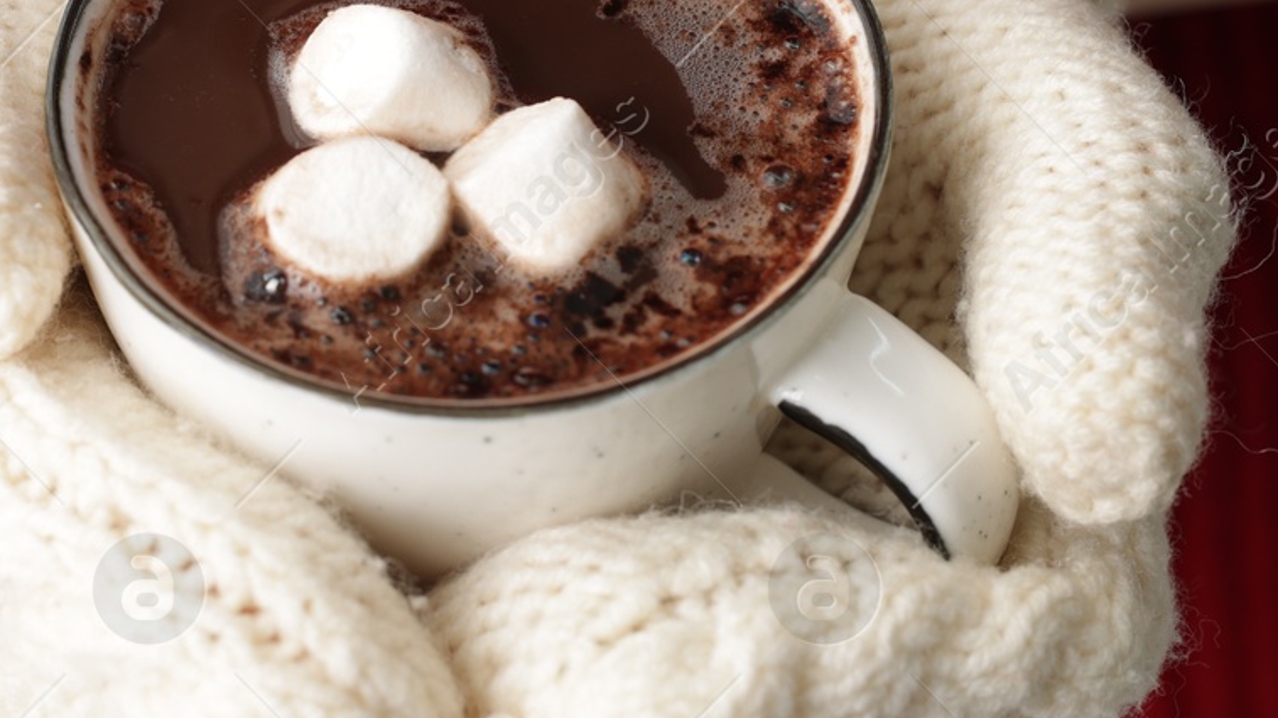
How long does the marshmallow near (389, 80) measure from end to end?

2.3 centimeters

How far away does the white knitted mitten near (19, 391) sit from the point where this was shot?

34.3 centimeters

